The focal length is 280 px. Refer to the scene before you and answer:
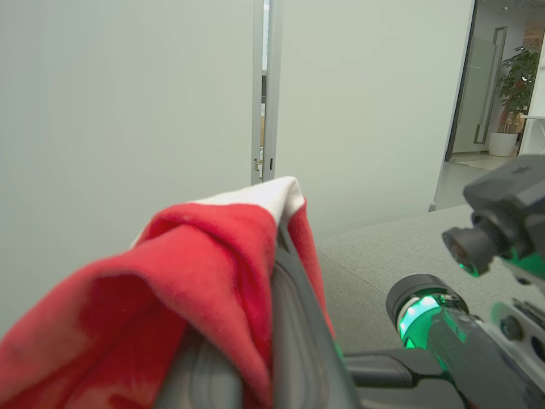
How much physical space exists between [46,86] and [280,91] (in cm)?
57.5

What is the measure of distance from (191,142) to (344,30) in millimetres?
596

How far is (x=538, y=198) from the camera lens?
8.1cm

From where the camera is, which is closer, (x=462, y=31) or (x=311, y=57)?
(x=311, y=57)

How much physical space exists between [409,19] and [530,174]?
3.852 ft

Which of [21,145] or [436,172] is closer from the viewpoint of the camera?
[21,145]

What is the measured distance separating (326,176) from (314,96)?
0.279 metres

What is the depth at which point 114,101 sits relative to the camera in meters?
0.590

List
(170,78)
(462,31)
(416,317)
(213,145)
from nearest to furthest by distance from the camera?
(416,317), (170,78), (213,145), (462,31)

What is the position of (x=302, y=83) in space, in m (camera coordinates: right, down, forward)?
(0.091, -0.367, 0.834)

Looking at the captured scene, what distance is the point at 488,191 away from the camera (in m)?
0.097

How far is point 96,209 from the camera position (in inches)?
24.95

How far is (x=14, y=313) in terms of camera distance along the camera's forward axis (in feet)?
1.956

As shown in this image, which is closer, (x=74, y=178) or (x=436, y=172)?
(x=74, y=178)

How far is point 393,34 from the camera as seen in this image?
962 mm

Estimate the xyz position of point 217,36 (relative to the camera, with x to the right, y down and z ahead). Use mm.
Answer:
(-136, -425, 670)

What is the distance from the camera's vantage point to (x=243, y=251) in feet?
0.202

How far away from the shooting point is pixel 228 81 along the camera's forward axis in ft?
2.357

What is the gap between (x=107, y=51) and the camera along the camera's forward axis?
552 millimetres

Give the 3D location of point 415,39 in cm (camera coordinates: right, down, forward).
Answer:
(52.6, -60.7, 102.3)

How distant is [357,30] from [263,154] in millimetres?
504

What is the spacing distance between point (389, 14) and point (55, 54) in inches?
39.14

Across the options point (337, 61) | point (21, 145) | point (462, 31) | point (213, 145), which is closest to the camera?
point (21, 145)
